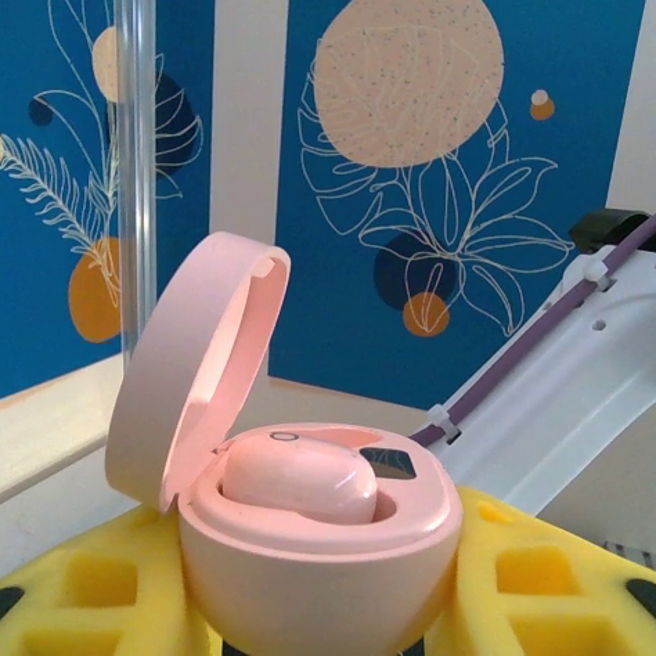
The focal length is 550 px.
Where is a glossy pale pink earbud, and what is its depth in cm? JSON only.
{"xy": [319, 479], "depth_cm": 6.7}
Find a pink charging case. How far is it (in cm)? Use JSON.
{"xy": [284, 583], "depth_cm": 5.9}
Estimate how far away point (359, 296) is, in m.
0.756
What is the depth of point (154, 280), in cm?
88.1
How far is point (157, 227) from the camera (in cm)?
86.1
